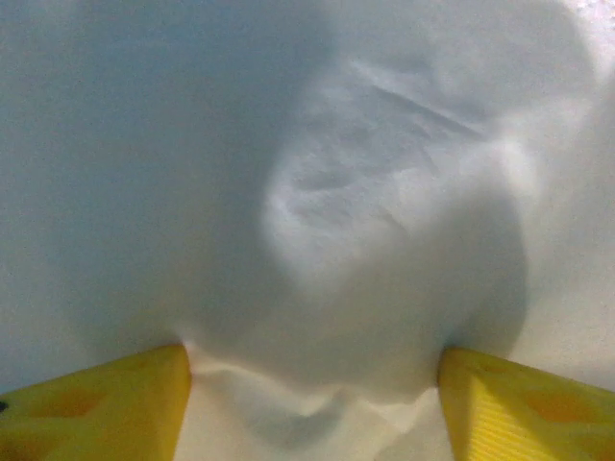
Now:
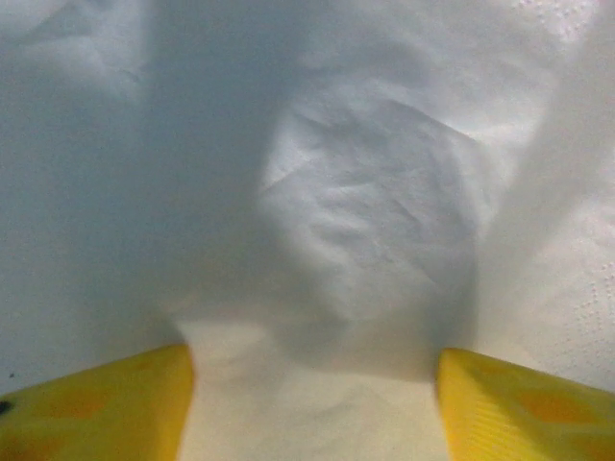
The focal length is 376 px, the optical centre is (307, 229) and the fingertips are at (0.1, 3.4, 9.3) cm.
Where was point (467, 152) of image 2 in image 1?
[468, 147]
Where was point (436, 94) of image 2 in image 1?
[431, 79]
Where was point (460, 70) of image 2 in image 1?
[460, 50]
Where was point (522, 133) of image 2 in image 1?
[537, 124]
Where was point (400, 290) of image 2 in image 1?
[398, 294]
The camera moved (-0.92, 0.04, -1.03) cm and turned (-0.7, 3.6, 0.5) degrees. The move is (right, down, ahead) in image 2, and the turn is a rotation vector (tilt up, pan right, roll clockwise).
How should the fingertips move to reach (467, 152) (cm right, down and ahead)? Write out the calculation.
Same point in image 1: (468, 147)
Lens distortion: small
Without the rotation = (468, 147) rotated by (0.7, -3.6, -0.5) degrees = (440, 143)
Shift in x = 440 - 467 = -27 px
Pixels from centre = 440 - 307 = 133 px
Depth = (focal length * move right - pixels from centre * move ahead) / shift = (376 * (-0.92) - 133 * (-1.03)) / (-27) = (-345.92 - (-136.99)) / (-27) = -208.93 / (-27) = 7.7 cm
Right of the camera = (x - centre x) * depth / focal length = (467 - 307) * 7.7 / 376 = 3.3 cm
Down from the camera = (y - centre y) * depth / focal length = (152 - 229) * 7.7 / 376 = -1.6 cm
Offset = (right, down, depth) - fingertips = (3.3, -1.6, 7.7) - (0.1, 3.4, 9.3) = (3.2, -5.0, -1.6) cm
Would the fingertips close on that exact spot? no
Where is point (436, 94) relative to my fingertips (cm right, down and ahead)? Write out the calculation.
Same point in image 1: (431, 79)
Lens distortion: small
Without the rotation = (431, 79) rotated by (0.7, -3.6, -0.5) degrees = (405, 75)
Shift in x = 405 - 436 = -31 px
Pixels from centre = 405 - 307 = 98 px
Depth = (focal length * move right - pixels from centre * move ahead) / shift = (376 * (-0.92) - 98 * (-1.03)) / (-31) = (-345.92 - (-100.94)) / (-31) = -244.98 / (-31) = 7.9 cm
Right of the camera = (x - centre x) * depth / focal length = (436 - 307) * 7.9 / 376 = 2.7 cm
Down from the camera = (y - centre y) * depth / focal length = (94 - 229) * 7.9 / 376 = -2.8 cm
Offset = (right, down, depth) - fingertips = (2.7, -2.8, 7.9) - (0.1, 3.4, 9.3) = (2.6, -6.2, -1.4) cm
Would the fingertips close on that exact spot? no
